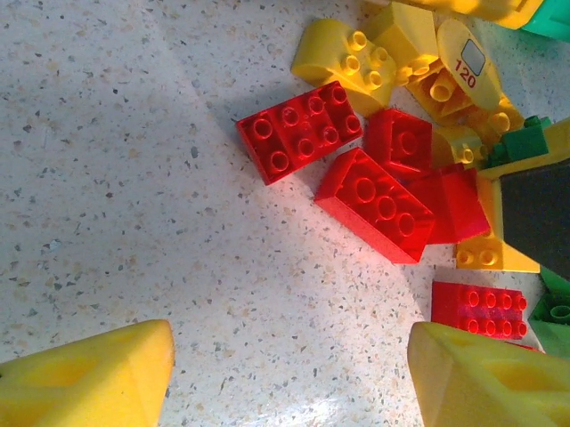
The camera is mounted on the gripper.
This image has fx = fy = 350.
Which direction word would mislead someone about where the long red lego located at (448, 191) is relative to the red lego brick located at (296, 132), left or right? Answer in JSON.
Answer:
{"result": "left"}
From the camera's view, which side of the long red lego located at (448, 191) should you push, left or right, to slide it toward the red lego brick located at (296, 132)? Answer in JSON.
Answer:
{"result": "right"}
